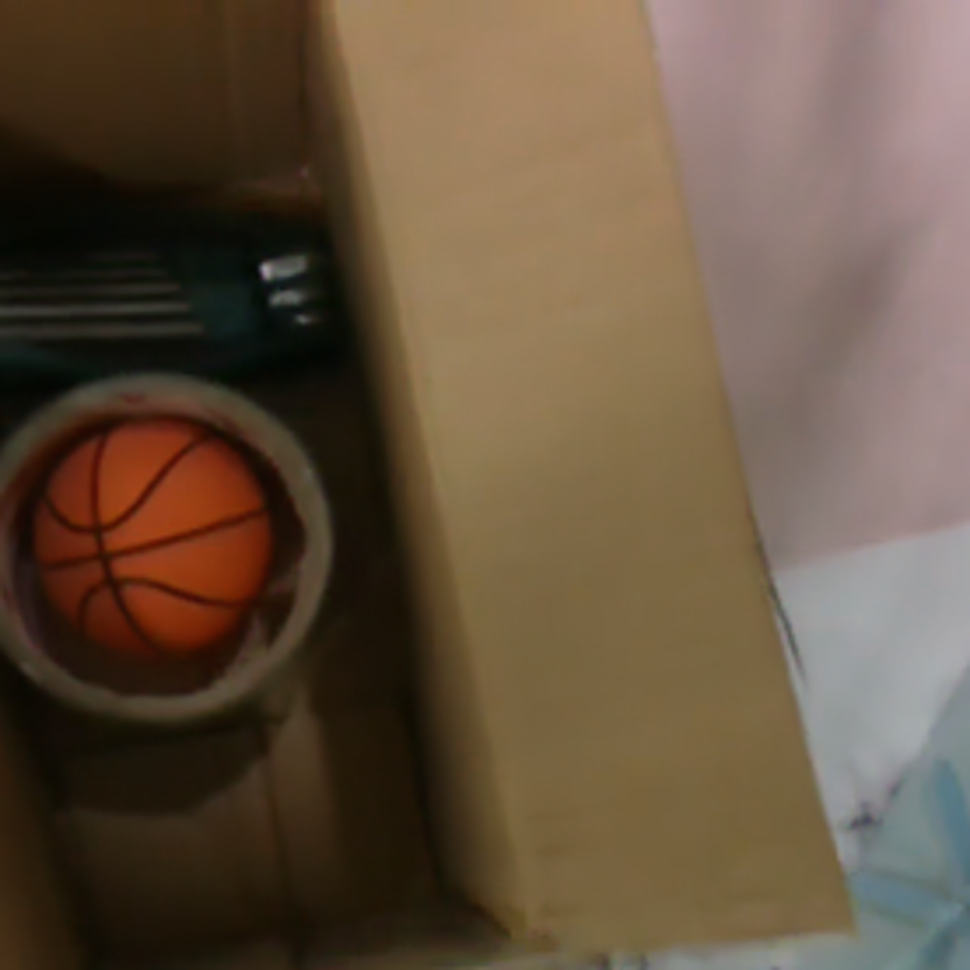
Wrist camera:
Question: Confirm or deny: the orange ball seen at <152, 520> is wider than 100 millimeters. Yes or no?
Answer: no

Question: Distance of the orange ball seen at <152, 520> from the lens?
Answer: roughly 381 millimeters

